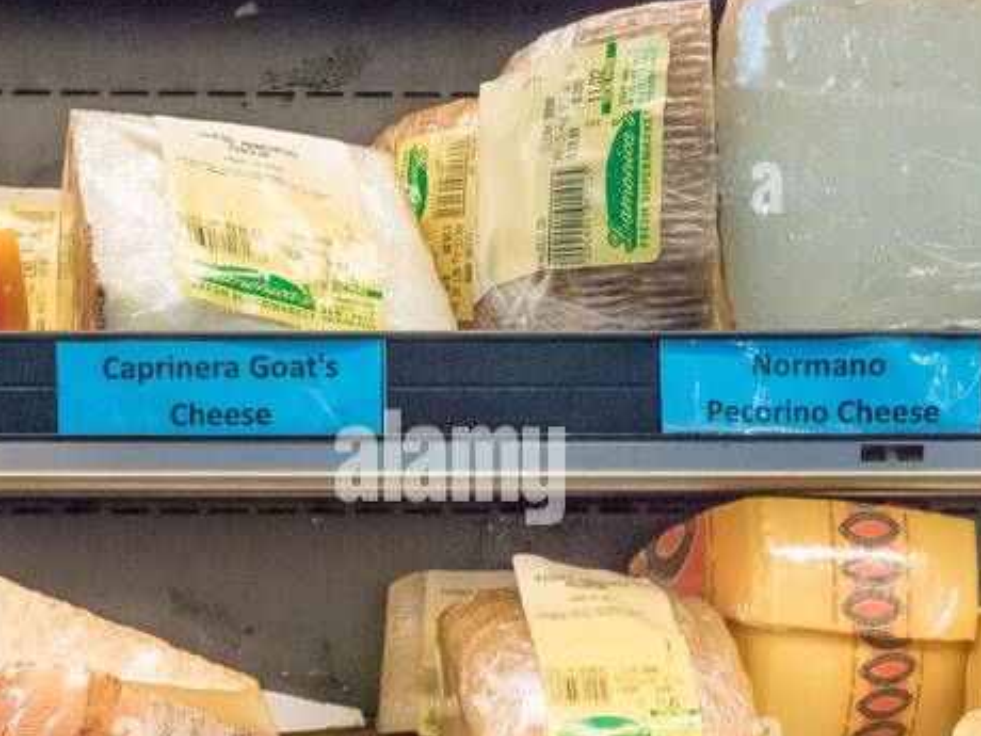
Checking: how far is the blue price tag label at (822, 387) from my camera right now?
a: 35.9 cm b: 50.7 cm
-> b: 50.7 cm
Checking: how far is the blue shelf label strip at (218, 387) from my camera right now?
a: 237.7 cm b: 514.5 cm c: 50.7 cm d: 109.8 cm
-> c: 50.7 cm
Checking: how far is the surface at (805, 685) from my camera right now?
a: 67.0 cm b: 44.2 cm c: 153.4 cm d: 101.3 cm
-> a: 67.0 cm
